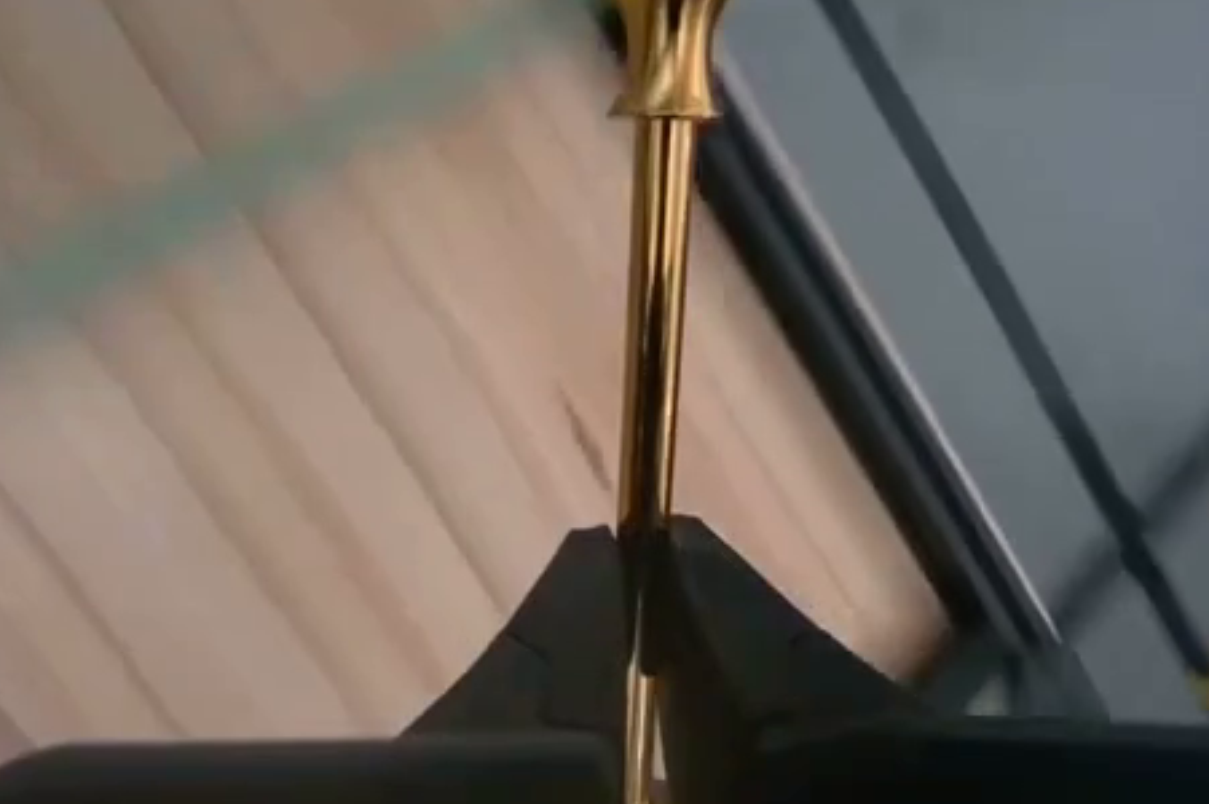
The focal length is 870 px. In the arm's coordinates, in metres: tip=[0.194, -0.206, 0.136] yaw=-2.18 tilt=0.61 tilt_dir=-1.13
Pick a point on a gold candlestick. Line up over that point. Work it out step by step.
Gold candlestick: at (652, 325)
Spot straight below the gripper: (408, 554)
Offset right in the image ≈ -0.006 m (measured in the arm's xy plane; from this camera angle, the point appears right of the landing spot)
Offset up in the image ≈ 0.025 m
Image right, in the arm's axes = (cos(yaw), sin(yaw)) = (cos(-2.18), sin(-2.18)) = (-0.572, -0.820)
Image up, in the arm's axes = (-sin(yaw), cos(yaw)) = (0.820, -0.572)
Move = offset right × image right + offset up × image up = -0.006 × (-0.572, -0.820) + 0.025 × (0.820, -0.572) = (0.024, -0.009) m
Goal = tip + move = (0.194, -0.206) + (0.024, -0.009) = (0.218, -0.215) m
Length of the move = √(0.024² + (-0.009)²) = 0.026 m
Already lined up (within 0.02 m)? 0.026 ≥ 0.02, so no
